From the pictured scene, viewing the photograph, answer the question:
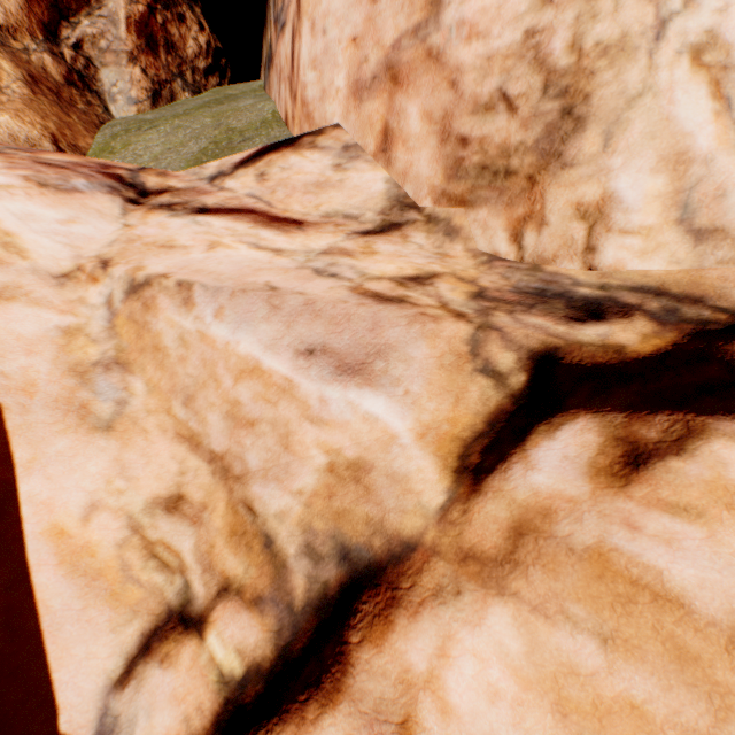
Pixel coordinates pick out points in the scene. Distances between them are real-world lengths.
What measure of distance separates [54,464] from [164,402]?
3.18ft

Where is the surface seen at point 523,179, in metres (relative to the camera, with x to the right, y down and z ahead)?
(1.54, -1.86, 3.64)

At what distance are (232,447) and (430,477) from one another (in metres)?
1.86

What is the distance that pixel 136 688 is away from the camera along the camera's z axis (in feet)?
8.00

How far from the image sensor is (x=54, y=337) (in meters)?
3.76

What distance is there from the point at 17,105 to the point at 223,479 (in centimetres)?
972

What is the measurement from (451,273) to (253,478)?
2.76m

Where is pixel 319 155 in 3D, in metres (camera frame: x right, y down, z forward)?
(-0.75, -3.35, 5.81)

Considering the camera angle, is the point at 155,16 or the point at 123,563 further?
the point at 155,16

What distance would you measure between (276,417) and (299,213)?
3.19 meters

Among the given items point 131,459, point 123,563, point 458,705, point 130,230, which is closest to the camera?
point 458,705

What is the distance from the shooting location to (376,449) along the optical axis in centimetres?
290

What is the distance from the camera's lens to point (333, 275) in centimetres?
383

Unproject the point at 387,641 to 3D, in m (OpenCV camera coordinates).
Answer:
(0.11, 1.46, 1.96)

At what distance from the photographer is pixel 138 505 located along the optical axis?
3.12 meters

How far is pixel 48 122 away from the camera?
8062 millimetres

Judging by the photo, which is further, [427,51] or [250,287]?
[427,51]

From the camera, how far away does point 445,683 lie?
68.6 inches

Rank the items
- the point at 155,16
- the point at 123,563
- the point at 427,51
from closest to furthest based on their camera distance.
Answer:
the point at 123,563
the point at 427,51
the point at 155,16

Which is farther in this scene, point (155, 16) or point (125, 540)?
point (155, 16)

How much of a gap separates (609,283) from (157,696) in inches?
180

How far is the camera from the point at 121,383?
3.64m

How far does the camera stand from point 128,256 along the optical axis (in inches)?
170
